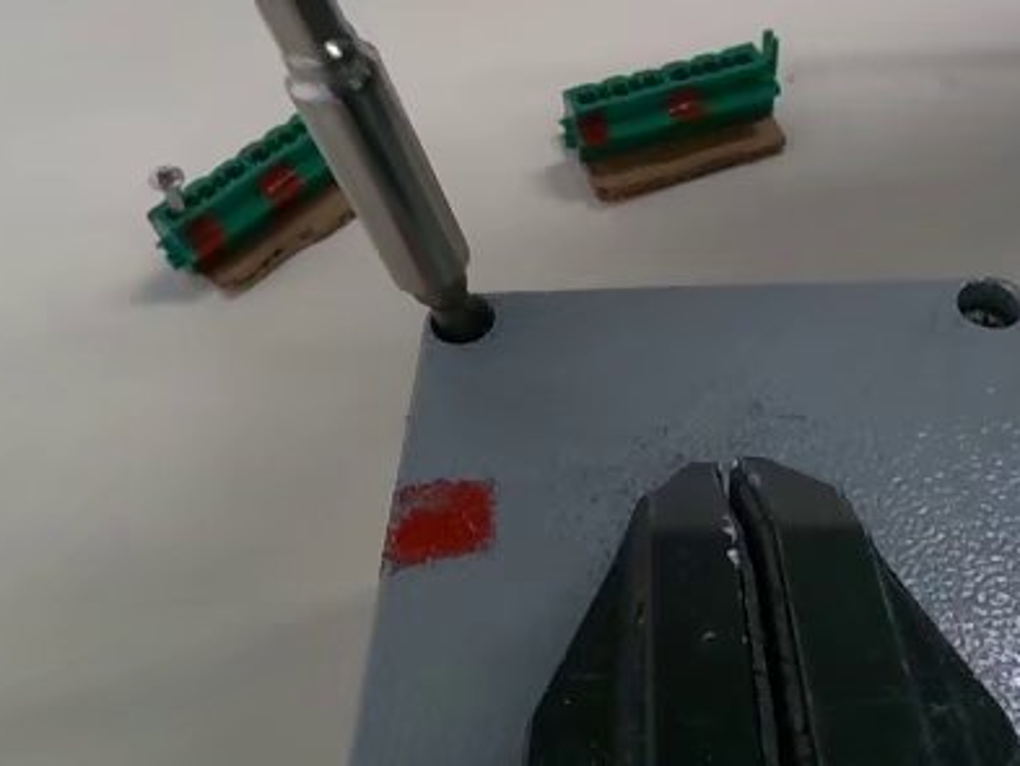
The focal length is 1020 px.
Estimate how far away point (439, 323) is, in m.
0.12
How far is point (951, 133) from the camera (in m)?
0.22
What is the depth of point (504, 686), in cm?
9.1
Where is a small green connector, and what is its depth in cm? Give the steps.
Location: (722, 89)
Endpoints: (565, 131), (774, 72)
Span in the image = √((774 − 565)² + (131 − 72)²) = 217 px
Actual span ≈ 4.7 cm
Distance from the camera = focal length × actual span / span in the image = 1020 × 4.7 / 217 = 22.1 cm
